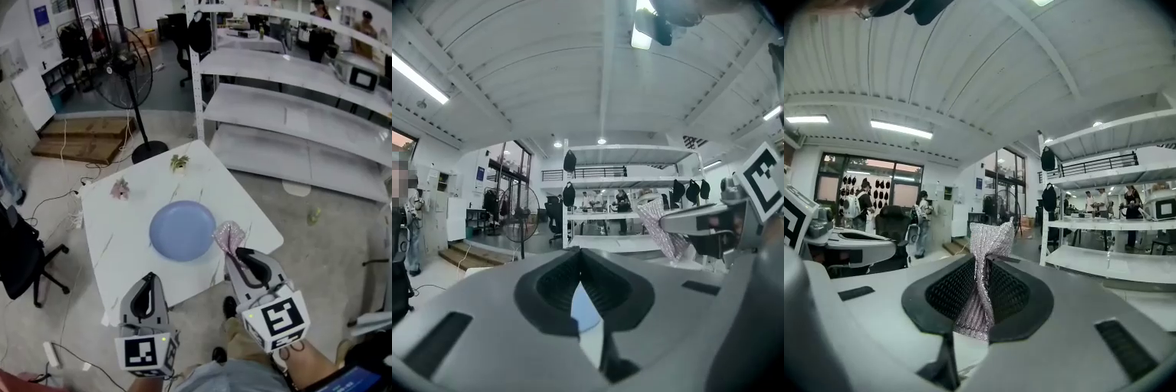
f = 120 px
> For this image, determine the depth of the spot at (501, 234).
2.800 meters
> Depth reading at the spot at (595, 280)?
0.085 meters
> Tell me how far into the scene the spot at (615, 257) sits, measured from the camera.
0.091 meters
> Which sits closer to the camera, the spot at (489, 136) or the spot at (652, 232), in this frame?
the spot at (652, 232)
